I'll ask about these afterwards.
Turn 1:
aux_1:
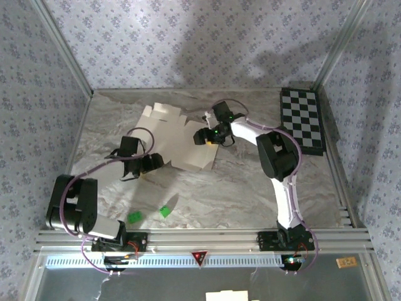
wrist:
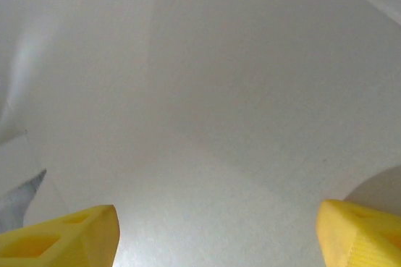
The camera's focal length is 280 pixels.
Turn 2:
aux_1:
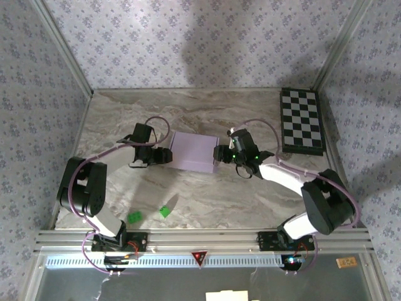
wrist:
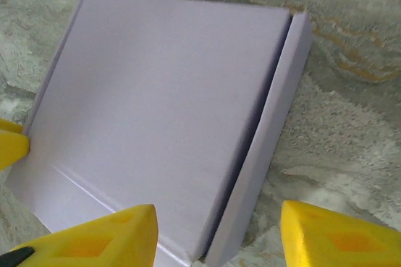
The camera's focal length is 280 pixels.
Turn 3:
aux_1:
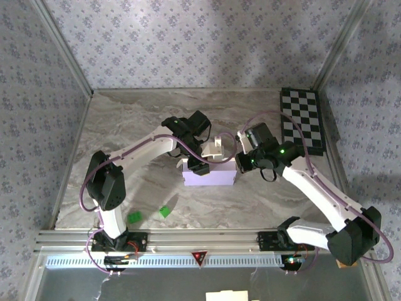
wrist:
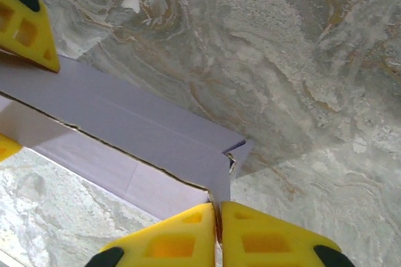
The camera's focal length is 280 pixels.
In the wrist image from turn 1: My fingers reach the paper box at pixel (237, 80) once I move 0.3 inches right, 1.4 inches up and 1.4 inches forward.
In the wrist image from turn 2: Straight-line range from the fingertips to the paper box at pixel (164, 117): 3.7 inches.
